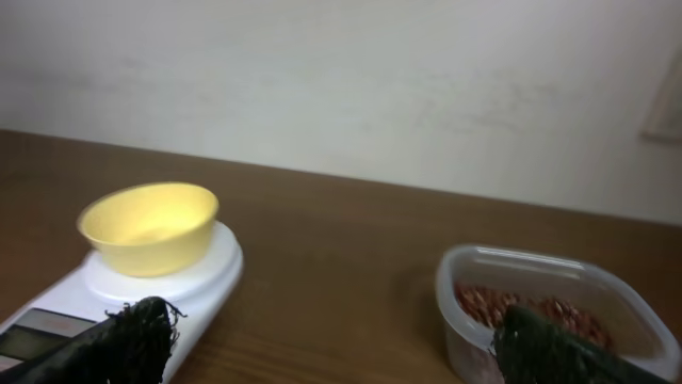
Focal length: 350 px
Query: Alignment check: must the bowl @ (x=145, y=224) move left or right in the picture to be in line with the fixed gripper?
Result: right
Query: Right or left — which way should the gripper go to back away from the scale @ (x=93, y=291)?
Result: right
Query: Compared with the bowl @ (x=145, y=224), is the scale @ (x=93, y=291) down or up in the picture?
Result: down
